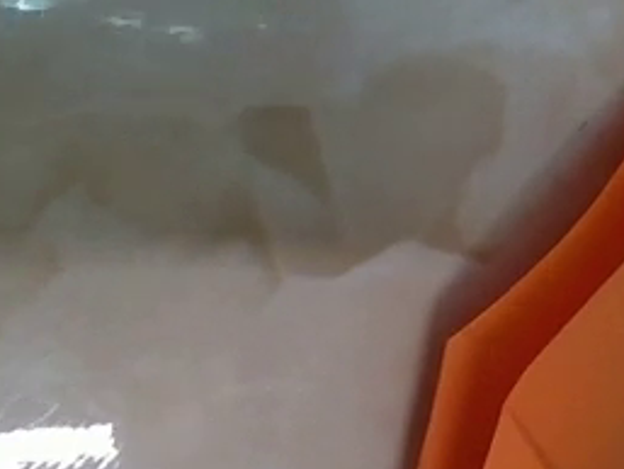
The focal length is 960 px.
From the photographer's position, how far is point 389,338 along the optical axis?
12.3 centimetres

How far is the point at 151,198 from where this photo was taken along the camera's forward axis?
0.10 m

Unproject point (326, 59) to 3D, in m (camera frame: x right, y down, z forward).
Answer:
(0.002, -0.018, 0.103)

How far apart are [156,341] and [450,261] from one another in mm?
42

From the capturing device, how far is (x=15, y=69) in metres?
0.08

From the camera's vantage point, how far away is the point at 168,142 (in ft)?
0.31

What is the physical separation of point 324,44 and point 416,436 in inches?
2.32

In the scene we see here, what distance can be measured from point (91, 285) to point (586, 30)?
0.07m

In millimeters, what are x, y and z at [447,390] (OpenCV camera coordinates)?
(19, 21, 129)

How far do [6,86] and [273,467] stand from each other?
0.06 m

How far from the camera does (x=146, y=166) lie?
0.09m

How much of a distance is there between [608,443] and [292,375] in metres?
0.07

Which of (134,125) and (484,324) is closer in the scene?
(134,125)

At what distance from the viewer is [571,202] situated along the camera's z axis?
13.6 cm

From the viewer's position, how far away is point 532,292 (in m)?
0.14

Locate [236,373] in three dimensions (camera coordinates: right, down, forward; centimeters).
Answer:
(-0.9, 1.6, 10.9)

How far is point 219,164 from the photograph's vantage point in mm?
99

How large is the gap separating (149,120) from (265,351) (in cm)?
3.2

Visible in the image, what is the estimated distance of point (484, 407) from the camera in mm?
136
